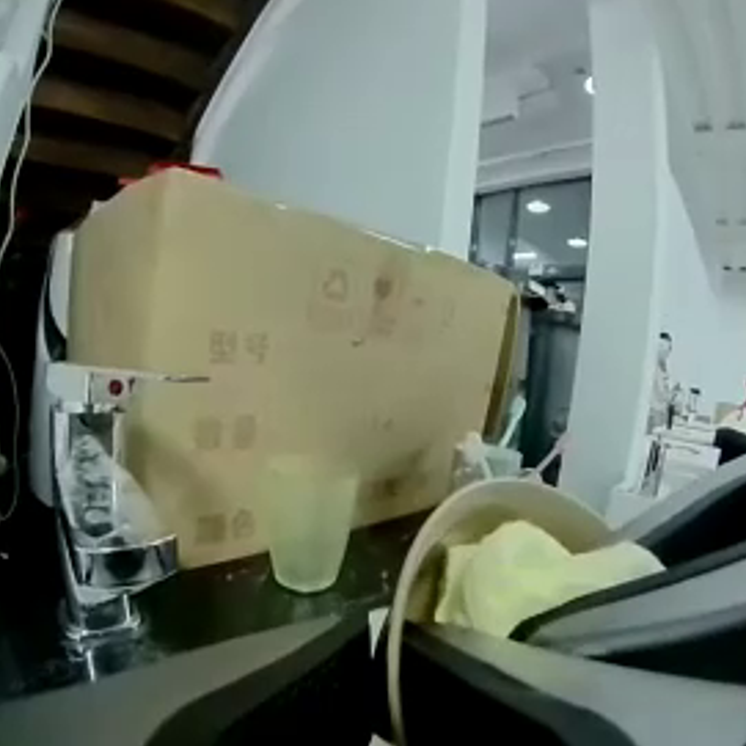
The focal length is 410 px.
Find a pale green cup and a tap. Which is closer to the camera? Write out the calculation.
Pale green cup: pixel (312, 518), depth ≈ 30.7 cm
Tap: pixel (94, 502), depth ≈ 16.7 cm
Depths: 16.7 < 30.7
Answer: tap
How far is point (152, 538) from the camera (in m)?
0.15
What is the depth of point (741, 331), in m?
4.09
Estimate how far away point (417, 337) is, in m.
0.48
